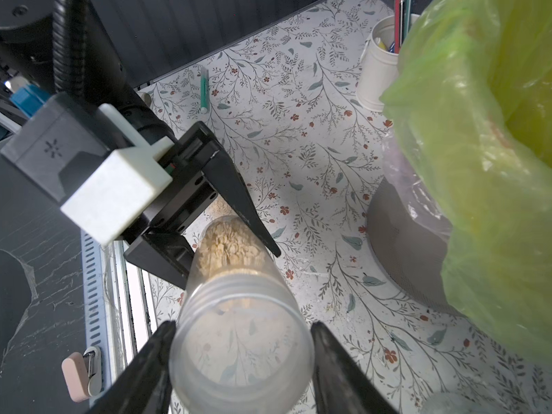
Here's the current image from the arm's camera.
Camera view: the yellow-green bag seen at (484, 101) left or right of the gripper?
Right
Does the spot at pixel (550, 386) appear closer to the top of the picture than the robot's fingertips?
No
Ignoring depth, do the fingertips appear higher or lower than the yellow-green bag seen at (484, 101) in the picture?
Lower
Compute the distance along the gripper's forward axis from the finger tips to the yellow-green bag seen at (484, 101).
6.7 cm
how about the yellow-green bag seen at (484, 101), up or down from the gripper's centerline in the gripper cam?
Up
